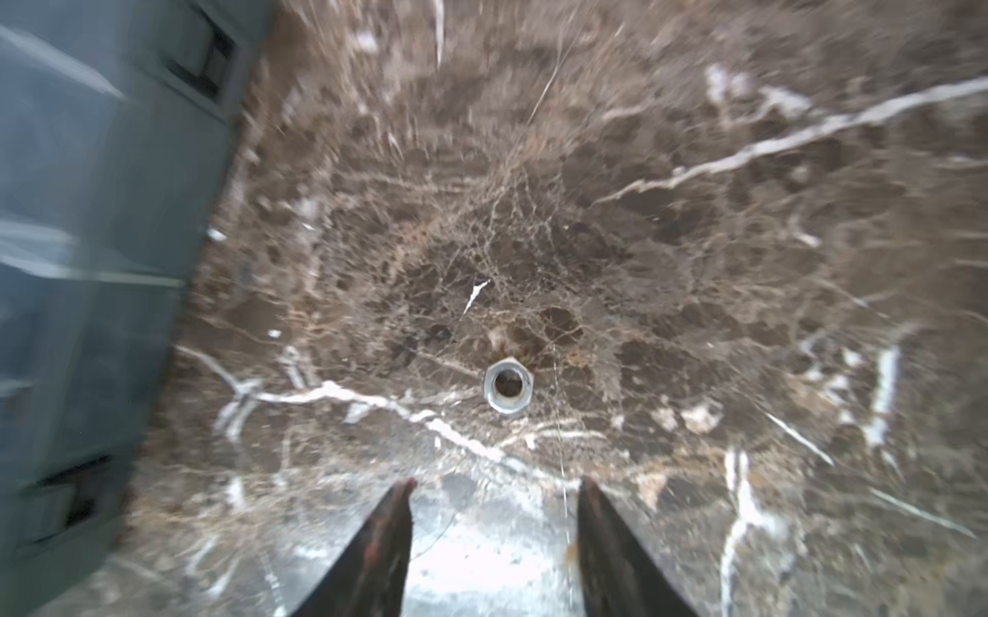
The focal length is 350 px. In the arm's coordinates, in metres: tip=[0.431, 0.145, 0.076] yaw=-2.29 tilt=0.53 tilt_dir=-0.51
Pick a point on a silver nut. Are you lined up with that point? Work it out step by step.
Silver nut: at (509, 378)
Going straight down, the gripper lands at: (511, 432)
Error right in the image ≈ -0.001 m
Error up in the image ≈ 0.023 m
Image right, in the arm's axes = (cos(yaw), sin(yaw)) = (cos(-2.29), sin(-2.29)) = (-0.659, -0.752)
Image up, in the arm's axes = (-sin(yaw), cos(yaw)) = (0.752, -0.659)
Move = error right * image right + error up * image up = -0.001 * (-0.659, -0.752) + 0.023 * (0.752, -0.659) = (0.018, -0.014) m
New position = tip + move = (0.431, 0.145) + (0.018, -0.014) = (0.449, 0.131) m
Length of the move = sqrt(0.018^2 + (-0.014)^2) = 0.023 m
Lined up (within 0.02 m)? 0.023 >= 0.02, so no
